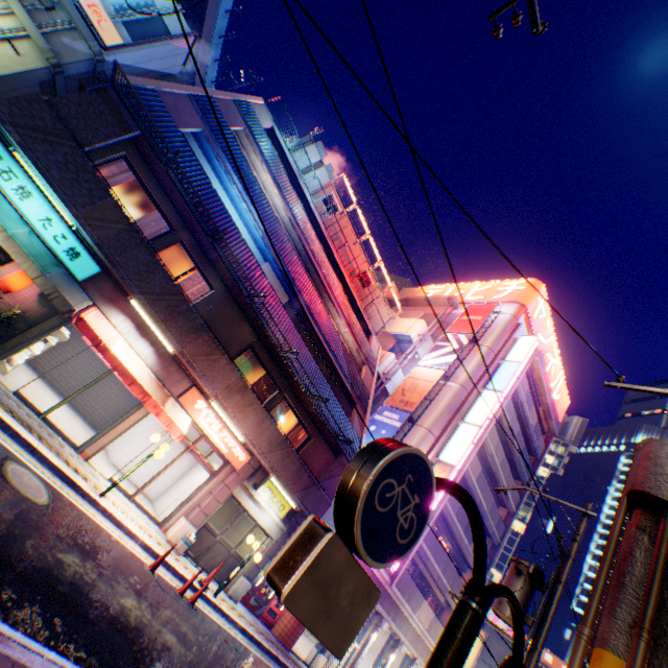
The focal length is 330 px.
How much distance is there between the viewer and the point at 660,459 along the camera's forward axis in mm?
6707

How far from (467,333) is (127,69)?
85.0ft

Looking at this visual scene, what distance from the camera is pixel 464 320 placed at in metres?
28.9

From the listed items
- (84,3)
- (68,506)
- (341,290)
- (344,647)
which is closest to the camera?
(344,647)

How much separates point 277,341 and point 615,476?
3105 inches

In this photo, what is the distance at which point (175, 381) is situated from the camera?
40.3 feet

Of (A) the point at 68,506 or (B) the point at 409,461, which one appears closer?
(B) the point at 409,461

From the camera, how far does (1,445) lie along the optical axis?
7.57m

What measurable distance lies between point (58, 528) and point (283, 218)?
643 inches

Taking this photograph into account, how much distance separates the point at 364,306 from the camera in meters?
26.0

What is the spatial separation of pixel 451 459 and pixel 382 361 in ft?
27.6

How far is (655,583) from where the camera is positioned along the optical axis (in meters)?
5.49

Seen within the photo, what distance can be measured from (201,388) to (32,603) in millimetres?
8177

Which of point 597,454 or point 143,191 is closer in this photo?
point 143,191

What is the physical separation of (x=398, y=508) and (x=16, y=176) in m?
13.1

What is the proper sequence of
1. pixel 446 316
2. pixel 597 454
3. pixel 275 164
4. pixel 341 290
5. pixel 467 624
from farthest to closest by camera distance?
pixel 597 454 → pixel 446 316 → pixel 341 290 → pixel 275 164 → pixel 467 624

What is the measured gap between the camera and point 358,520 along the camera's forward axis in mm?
1403

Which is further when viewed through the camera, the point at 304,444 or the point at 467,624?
the point at 304,444

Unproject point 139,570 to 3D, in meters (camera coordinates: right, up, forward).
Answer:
(-5.15, -6.25, 8.84)

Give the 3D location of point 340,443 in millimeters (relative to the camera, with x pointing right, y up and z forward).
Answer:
(327, -5251, 16078)

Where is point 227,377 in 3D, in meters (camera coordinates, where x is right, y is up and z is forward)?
(-3.95, -1.60, 12.34)

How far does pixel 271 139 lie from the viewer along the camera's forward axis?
20406 mm

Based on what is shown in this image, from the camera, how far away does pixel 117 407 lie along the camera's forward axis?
1650cm
